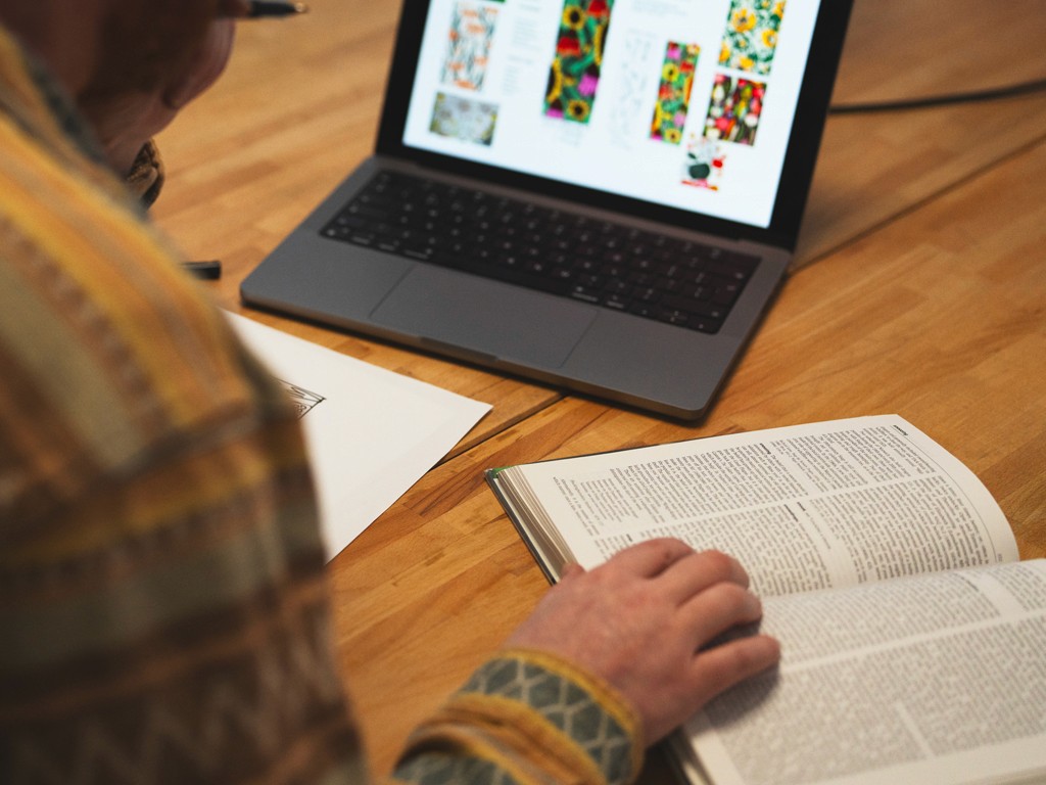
Question: What is the distance between the camera and the book page located at (x=775, y=504)?
Answer: 0.818 m.

Question: What is the distance between the camera and the white paper sheet?
Answer: 0.895 m.

Question: What is the distance between the camera and the laptop keyboard?
Answer: 1.007 m.

Question: What is the distance between the camera and the laptop trackpad?
Answer: 0.963 m.

